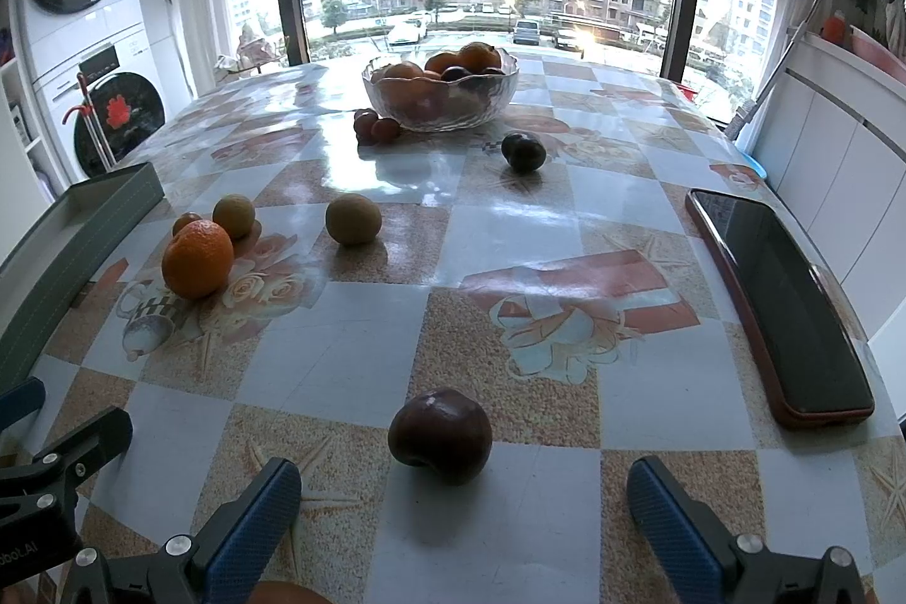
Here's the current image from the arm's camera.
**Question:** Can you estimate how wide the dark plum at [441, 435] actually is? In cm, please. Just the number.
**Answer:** 2.8

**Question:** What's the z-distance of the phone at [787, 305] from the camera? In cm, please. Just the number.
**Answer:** 14.1

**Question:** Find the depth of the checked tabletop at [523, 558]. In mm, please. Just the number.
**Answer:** 99

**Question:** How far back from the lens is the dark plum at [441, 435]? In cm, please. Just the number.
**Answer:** 10.0

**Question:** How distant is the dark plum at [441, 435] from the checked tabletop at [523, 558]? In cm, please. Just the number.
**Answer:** 4.4

